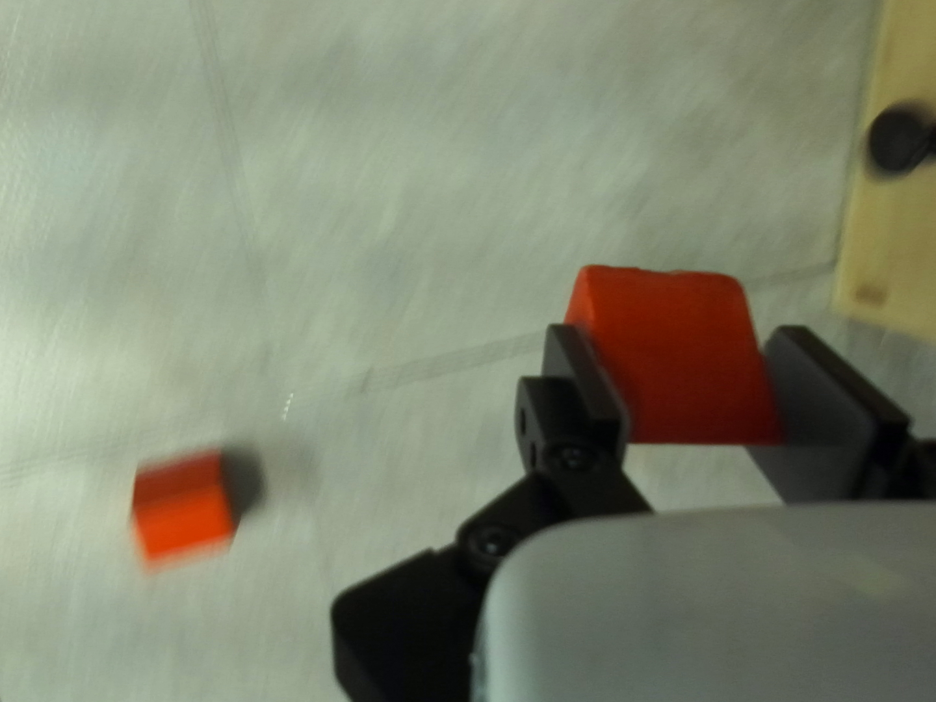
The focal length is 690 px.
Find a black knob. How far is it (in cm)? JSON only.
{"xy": [908, 139], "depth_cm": 28.8}
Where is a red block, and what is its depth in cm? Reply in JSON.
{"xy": [672, 331], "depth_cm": 15.4}
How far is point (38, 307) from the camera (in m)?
0.298
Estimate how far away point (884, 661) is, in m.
0.063
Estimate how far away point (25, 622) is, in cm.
33.5
